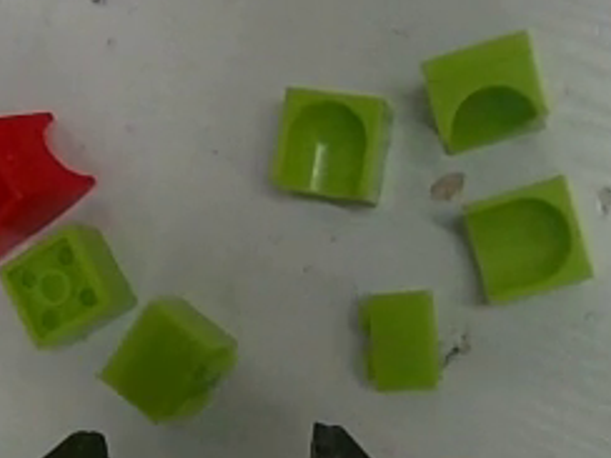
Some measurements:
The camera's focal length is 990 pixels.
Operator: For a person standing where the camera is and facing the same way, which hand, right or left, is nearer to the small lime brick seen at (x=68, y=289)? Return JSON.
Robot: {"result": "left"}
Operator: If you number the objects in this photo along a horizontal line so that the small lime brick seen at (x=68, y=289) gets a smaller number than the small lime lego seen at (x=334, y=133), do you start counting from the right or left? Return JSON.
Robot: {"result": "left"}
